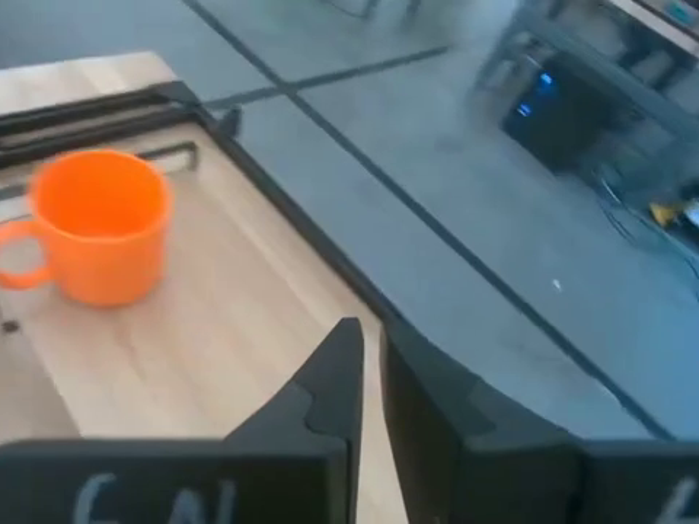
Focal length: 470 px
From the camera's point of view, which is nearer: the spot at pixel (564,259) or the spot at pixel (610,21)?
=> spot at pixel (564,259)
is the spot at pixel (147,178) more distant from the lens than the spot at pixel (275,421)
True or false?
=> true
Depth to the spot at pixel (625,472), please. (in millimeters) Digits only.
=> 36
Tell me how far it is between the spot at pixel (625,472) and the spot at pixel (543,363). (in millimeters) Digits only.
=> 1901
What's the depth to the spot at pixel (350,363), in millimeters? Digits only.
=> 80
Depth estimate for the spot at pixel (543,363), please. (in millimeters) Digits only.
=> 1771
